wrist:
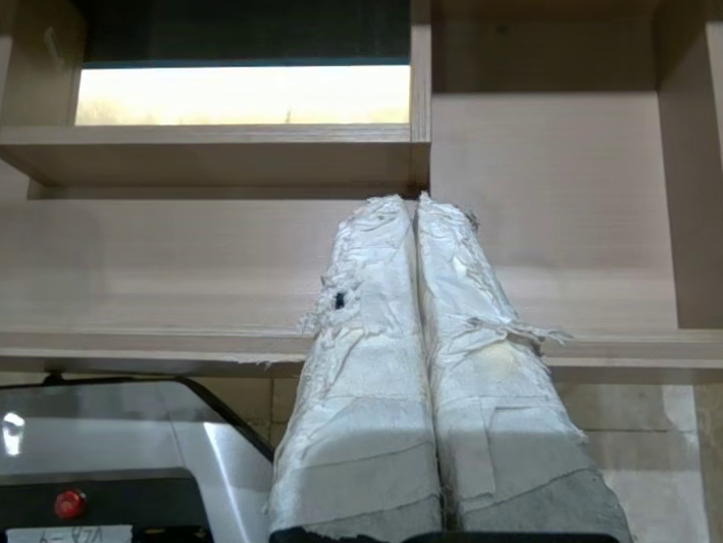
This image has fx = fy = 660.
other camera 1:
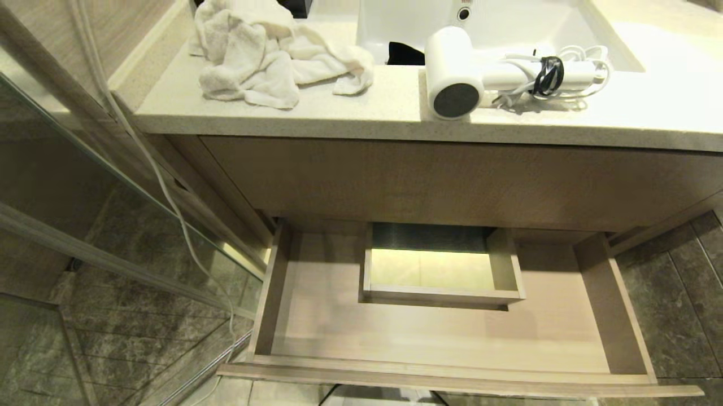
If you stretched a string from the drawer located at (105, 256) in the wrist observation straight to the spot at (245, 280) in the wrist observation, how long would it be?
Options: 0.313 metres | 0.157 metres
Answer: 0.157 metres
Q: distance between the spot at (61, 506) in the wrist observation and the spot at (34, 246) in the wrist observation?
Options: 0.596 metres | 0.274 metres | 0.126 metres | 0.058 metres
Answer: 0.274 metres
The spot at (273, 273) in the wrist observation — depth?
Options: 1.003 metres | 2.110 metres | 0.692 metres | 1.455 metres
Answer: 0.692 metres
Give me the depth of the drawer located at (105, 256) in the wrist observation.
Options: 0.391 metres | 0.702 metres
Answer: 0.702 metres
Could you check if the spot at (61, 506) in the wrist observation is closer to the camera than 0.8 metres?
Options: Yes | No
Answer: Yes
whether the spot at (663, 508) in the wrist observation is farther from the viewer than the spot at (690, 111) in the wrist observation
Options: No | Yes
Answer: Yes
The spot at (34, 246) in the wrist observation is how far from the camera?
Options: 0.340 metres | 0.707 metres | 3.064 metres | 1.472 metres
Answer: 0.707 metres
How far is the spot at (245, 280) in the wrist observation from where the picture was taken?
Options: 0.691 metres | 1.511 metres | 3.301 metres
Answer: 0.691 metres
